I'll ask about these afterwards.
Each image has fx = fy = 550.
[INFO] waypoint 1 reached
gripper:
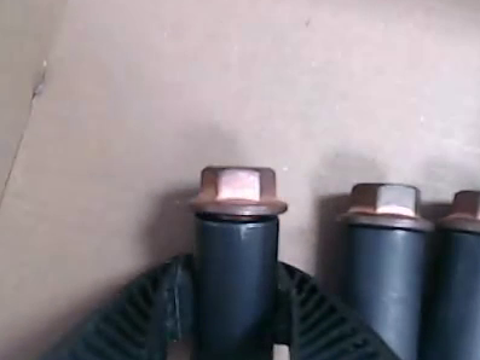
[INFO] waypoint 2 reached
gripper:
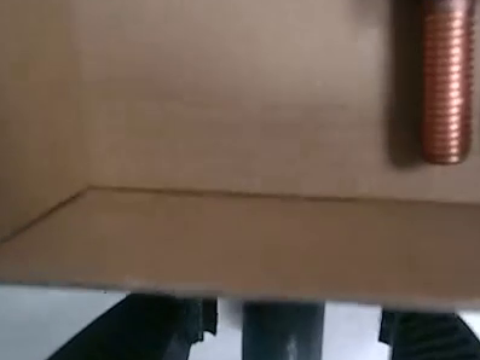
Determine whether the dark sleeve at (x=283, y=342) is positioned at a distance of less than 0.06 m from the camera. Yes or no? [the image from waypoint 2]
no

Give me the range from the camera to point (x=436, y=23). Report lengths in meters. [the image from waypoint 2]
0.102 m

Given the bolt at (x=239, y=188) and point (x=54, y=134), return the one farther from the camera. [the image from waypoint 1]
point (x=54, y=134)

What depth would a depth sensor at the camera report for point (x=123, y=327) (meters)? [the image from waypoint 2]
0.106 m

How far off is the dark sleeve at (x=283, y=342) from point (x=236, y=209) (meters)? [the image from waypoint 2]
0.030 m

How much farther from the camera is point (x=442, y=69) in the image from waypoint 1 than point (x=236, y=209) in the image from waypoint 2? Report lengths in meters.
0.029 m

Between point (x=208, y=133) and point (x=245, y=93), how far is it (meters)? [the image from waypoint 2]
0.012 m

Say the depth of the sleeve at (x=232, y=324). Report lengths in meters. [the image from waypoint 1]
0.115 m

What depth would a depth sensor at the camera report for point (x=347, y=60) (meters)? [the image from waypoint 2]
0.115 m

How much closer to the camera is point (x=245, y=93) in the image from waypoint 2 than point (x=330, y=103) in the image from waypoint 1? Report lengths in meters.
0.024 m

